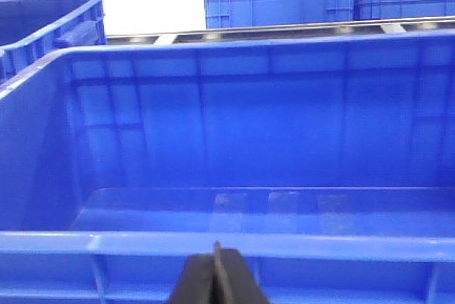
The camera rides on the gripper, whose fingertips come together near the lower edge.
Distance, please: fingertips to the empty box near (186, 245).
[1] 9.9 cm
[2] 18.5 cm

1

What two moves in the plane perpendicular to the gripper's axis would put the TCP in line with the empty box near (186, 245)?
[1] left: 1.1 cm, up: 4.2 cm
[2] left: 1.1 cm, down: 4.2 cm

2

